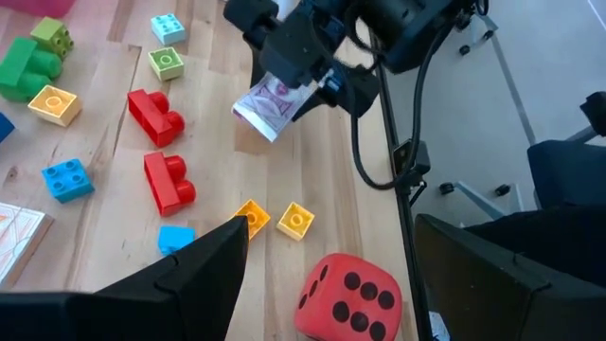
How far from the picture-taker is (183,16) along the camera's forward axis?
0.455m

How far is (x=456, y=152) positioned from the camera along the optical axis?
1.736 m

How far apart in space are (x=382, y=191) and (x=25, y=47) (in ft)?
1.495

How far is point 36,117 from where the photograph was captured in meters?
0.334

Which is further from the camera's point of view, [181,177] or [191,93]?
[191,93]

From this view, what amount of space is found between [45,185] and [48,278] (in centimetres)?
9.5

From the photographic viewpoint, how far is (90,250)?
0.299m

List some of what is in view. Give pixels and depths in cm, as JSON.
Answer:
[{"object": "pink-red die", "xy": [350, 294], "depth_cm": 28.0}, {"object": "box", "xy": [273, 102], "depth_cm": 37.5}]

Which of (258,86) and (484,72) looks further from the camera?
(484,72)

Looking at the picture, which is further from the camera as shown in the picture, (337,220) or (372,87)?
(337,220)

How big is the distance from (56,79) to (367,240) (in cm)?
42.5

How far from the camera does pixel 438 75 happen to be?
1.973 m

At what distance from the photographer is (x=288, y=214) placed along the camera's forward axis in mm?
362

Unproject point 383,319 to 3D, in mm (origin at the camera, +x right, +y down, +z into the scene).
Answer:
(72, 134, 280)

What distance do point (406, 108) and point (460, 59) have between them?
78.1cm

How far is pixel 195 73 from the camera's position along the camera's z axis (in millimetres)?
420

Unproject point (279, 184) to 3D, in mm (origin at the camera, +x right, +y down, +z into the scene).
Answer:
(-33, 14, 391)

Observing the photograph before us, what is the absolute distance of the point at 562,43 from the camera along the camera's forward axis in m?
2.696
